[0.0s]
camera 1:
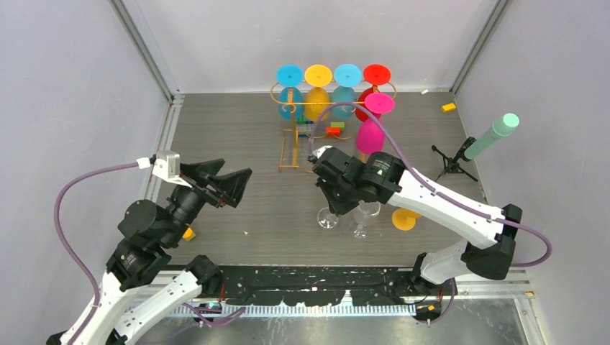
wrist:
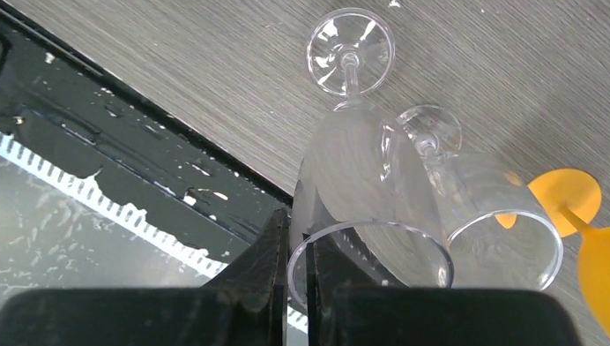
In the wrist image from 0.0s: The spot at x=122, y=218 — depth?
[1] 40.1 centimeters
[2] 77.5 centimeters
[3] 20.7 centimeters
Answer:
[1]
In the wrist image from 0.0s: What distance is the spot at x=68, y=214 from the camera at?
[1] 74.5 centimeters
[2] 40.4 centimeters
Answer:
[2]
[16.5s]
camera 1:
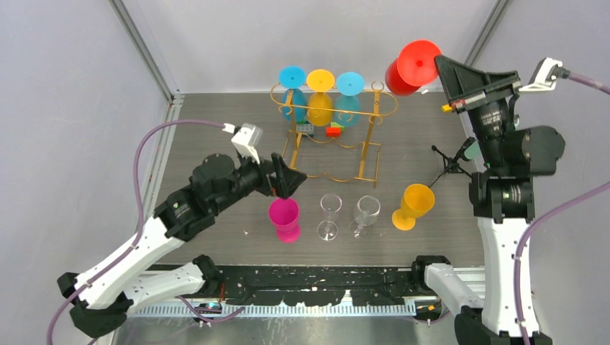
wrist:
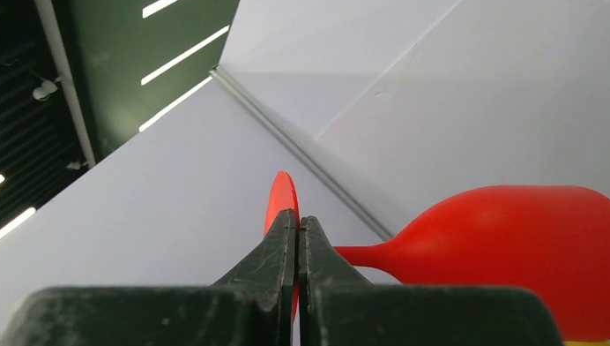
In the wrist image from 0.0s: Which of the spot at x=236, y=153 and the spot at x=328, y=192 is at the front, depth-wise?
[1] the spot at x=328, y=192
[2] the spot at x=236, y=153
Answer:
[1]
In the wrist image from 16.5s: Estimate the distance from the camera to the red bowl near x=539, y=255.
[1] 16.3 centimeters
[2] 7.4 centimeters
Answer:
[1]
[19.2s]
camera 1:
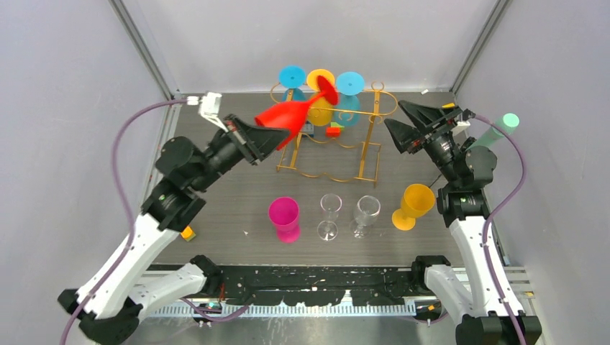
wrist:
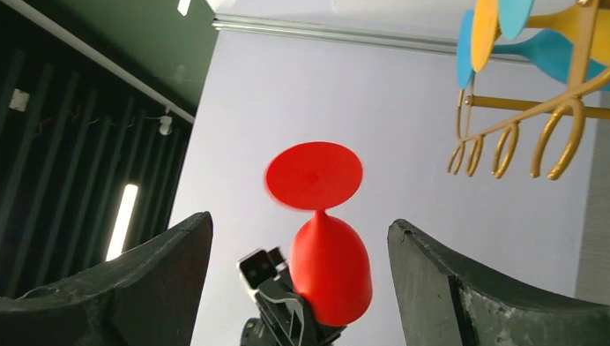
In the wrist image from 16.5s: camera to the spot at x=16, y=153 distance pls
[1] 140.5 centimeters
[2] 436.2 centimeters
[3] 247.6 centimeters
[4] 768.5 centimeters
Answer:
[3]
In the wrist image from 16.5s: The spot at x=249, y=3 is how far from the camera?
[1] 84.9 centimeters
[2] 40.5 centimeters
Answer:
[1]
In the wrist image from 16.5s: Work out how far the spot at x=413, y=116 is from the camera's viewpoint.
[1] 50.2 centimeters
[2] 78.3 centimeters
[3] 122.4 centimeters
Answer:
[2]
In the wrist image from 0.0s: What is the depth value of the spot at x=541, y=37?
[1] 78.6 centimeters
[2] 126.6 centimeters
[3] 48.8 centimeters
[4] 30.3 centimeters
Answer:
[4]
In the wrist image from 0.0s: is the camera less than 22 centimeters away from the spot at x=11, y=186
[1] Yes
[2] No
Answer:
[2]
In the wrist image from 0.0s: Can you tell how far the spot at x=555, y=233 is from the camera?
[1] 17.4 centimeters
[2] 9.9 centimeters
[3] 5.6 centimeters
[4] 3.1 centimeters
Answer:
[1]
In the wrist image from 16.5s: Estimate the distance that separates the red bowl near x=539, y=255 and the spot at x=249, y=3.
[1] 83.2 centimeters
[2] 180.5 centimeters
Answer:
[1]
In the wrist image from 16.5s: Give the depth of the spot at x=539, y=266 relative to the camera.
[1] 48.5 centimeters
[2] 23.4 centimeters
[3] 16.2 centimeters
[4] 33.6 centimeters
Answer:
[3]
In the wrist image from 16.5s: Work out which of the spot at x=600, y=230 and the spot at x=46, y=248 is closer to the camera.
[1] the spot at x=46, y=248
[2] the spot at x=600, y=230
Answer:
[2]
